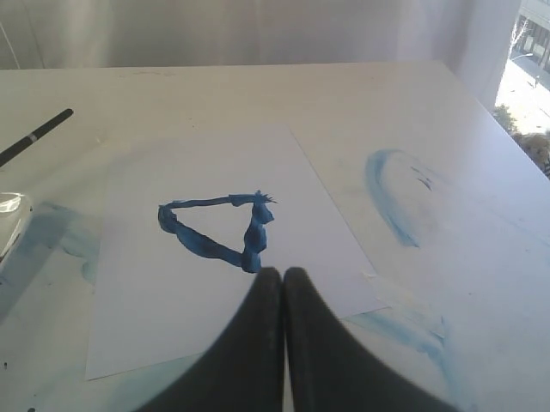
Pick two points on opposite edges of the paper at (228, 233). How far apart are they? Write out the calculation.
True size ≈ 20.9 cm
Edges: (97, 266), (336, 207)
Apparent size = √((336 − 97)² + (266 − 207)²) = 246 px
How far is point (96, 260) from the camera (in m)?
0.342
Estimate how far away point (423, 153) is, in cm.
46.7
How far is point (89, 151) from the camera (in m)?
0.481
